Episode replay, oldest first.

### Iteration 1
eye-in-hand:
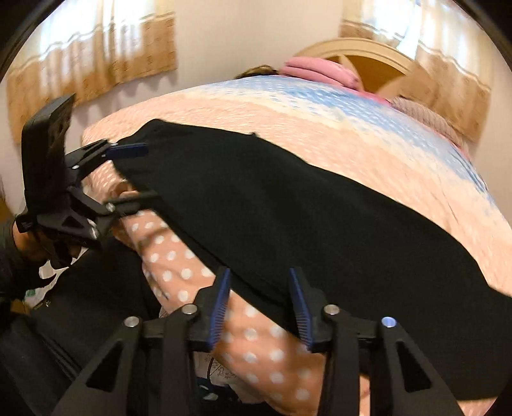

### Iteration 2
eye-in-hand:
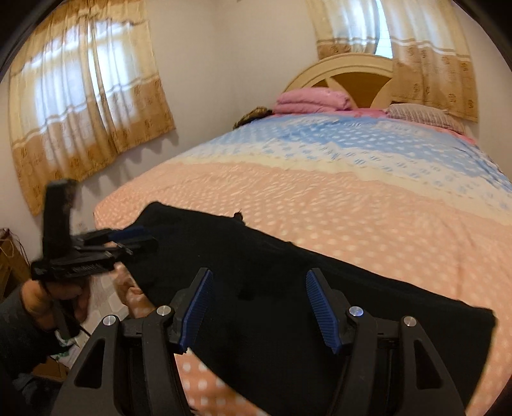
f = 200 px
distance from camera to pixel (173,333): 63 millimeters.
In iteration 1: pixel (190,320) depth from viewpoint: 68 millimeters.
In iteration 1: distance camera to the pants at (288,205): 172 millimeters.
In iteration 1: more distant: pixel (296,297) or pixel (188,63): Pixel (188,63).
